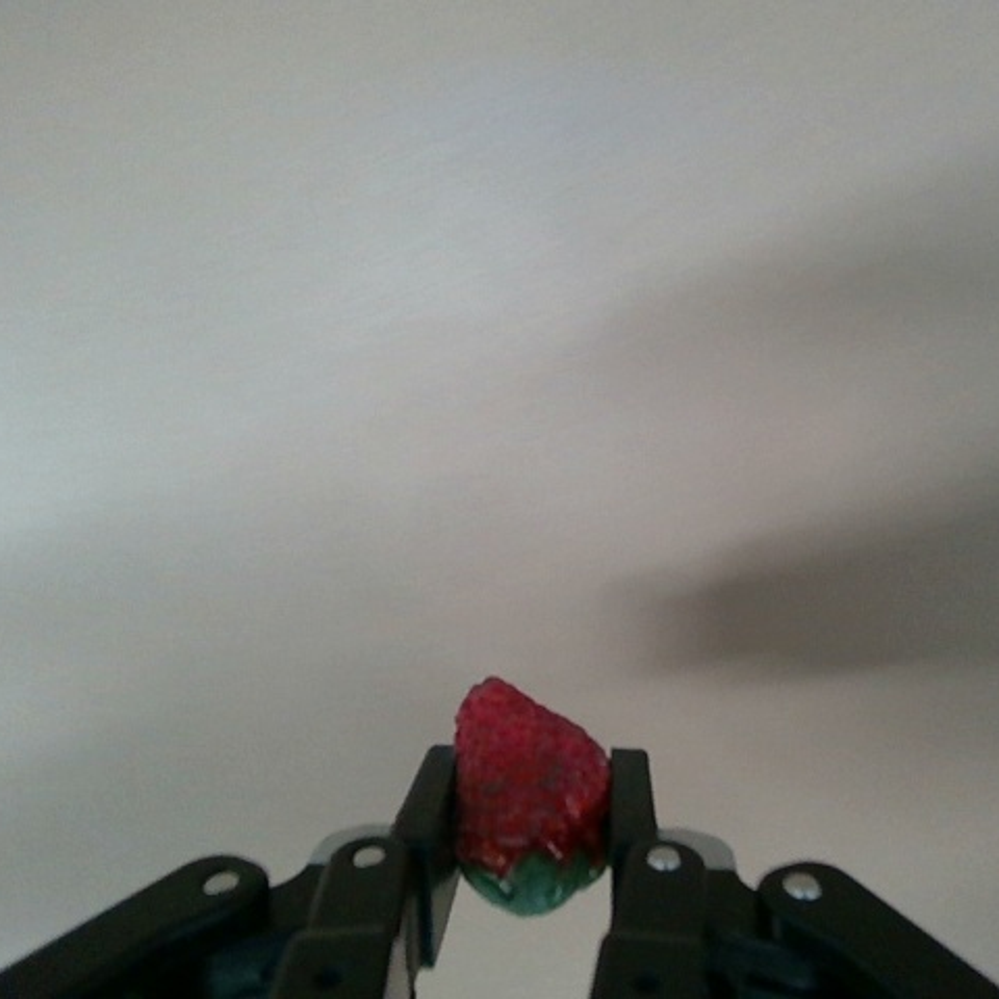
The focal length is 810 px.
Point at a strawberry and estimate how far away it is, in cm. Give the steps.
Pixel: (531, 771)
Endpoints: (532, 700), (532, 914)
Span in pixels = 914 - 700 = 214 px
Real span ≈ 3.5 cm
Depth = focal length · real span / span in pixels = 810 · 3.5 / 214 = 13.2 cm
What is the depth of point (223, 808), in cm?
28.0
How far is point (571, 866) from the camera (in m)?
0.129
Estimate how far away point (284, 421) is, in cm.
23.1
